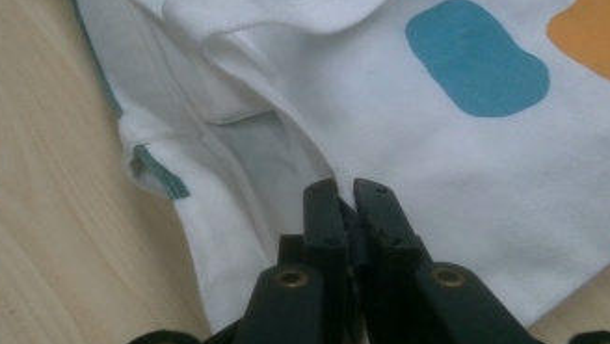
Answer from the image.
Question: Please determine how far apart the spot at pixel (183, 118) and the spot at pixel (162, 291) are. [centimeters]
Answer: ~7.0cm

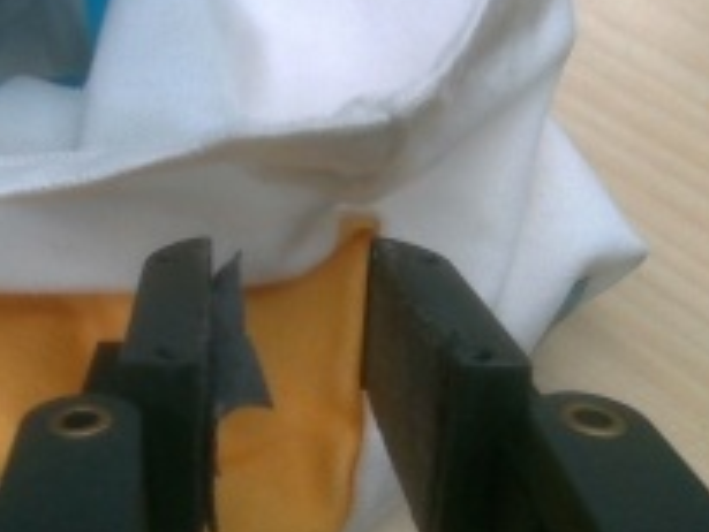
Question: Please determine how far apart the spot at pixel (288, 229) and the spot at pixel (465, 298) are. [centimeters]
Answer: ~5.7cm

